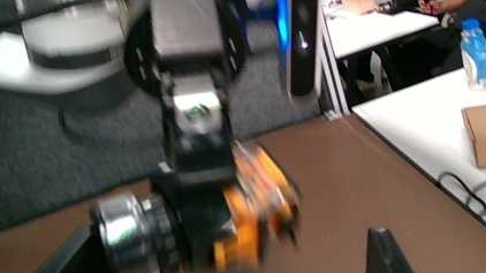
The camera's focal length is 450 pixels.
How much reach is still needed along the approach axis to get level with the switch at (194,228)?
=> Around 4.4 cm
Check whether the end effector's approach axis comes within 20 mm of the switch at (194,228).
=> No
